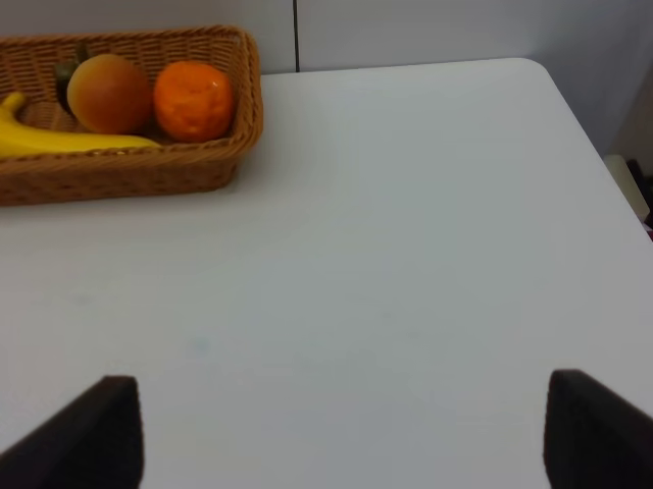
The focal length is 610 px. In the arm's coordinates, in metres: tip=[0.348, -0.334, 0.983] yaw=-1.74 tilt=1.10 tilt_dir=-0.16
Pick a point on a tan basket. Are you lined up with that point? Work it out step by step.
Tan basket: at (122, 174)
Where the gripper would land if lowered straight down: below the image
Error right in the image ~ -0.161 m
Error up in the image ~ 0.296 m
Image right, in the arm's axes = (cos(yaw), sin(yaw)) = (cos(-1.74), sin(-1.74)) = (-0.168, -0.986)
Image up, in the arm's axes = (-sin(yaw), cos(yaw)) = (0.986, -0.168)
Move = error right * image right + error up * image up = -0.161 * (-0.168, -0.986) + 0.296 * (0.986, -0.168) = (0.319, 0.109) m
Target = tip + move = (0.348, -0.334) + (0.319, 0.109) = (0.667, -0.225) m
Length of the move = sqrt(0.319**2 + 0.109**2) = 0.337 m
Lined up (within 0.02 m)? 0.337 >= 0.02, so no
